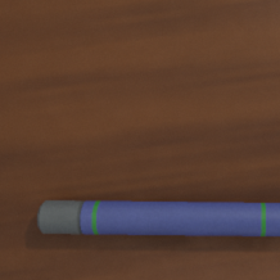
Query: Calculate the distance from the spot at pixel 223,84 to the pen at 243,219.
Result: That's roughly 3.8 cm.
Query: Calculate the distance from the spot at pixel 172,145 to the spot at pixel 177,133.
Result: That's roughly 0.4 cm.
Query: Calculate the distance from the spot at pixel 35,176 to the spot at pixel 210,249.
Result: That's roughly 5.5 cm.
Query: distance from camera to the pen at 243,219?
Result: Estimated at 11.7 cm.
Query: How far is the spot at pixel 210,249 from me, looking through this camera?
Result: The depth is 13.0 cm.
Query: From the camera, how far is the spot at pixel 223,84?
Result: The depth is 12.3 cm.
